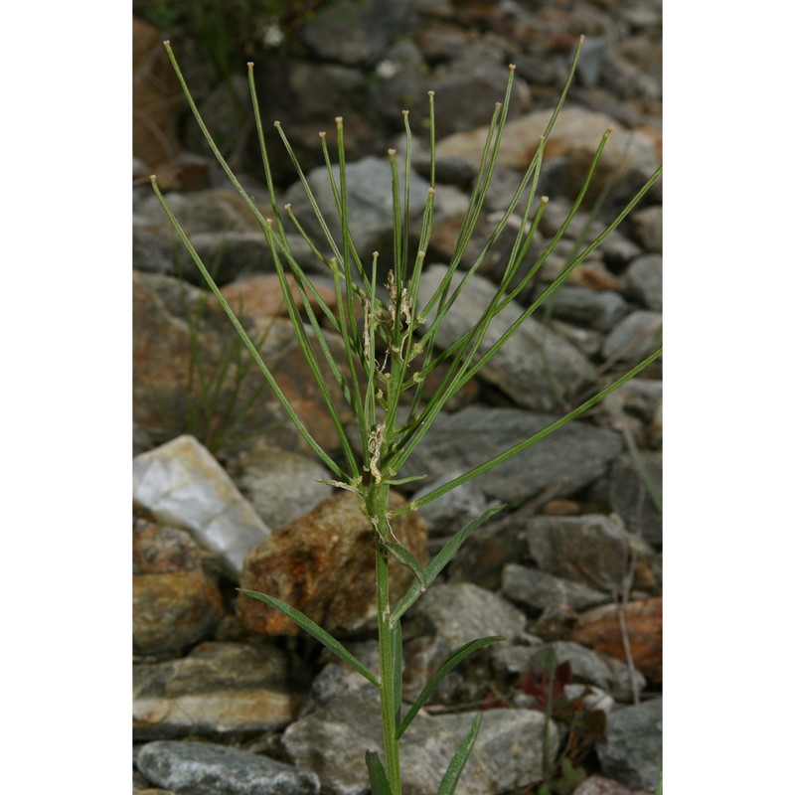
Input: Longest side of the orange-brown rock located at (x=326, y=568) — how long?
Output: Best guess, 7.7 cm.
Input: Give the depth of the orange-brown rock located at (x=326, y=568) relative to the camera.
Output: Roughly 59.0 cm.
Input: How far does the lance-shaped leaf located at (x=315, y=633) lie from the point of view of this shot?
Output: About 41.9 cm.
